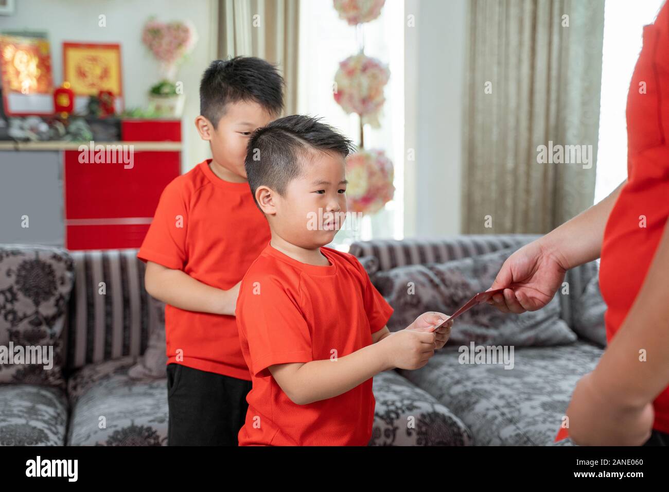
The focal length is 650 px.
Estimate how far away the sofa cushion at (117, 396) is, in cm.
170.9
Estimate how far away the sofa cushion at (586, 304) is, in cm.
231.8
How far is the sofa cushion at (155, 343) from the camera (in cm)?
194.3
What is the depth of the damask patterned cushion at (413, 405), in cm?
163.3
